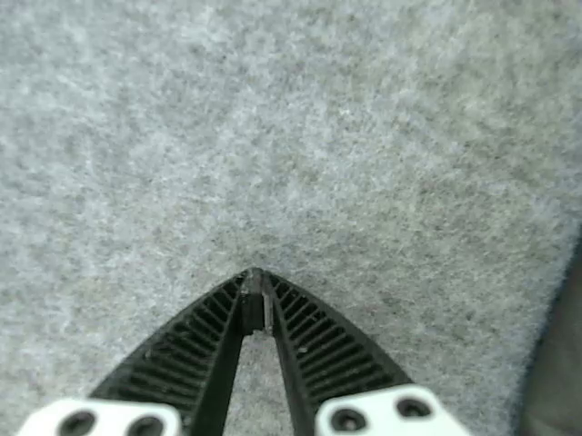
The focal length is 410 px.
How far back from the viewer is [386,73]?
109mm

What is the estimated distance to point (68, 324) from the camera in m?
0.123

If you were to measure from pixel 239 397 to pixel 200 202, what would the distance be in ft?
0.206

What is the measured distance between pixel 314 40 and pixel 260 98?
0.066 feet

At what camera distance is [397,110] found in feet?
0.364

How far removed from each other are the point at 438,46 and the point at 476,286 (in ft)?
0.225

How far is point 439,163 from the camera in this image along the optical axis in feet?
0.375

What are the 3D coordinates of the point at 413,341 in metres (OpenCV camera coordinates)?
(0.040, 0.039, 0.126)

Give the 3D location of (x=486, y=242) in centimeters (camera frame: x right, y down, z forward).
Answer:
(5.9, 0.8, 11.9)

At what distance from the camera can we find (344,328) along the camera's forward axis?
0.093m

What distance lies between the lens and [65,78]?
10.8 centimetres

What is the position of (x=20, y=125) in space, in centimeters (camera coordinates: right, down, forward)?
(-6.9, -2.3, 11.0)

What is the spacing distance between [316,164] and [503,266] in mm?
63

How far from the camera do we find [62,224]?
116 mm

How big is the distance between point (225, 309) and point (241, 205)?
0.095 feet

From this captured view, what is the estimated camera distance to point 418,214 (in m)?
0.117

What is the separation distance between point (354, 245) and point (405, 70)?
0.049m

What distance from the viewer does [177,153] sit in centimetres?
11.2
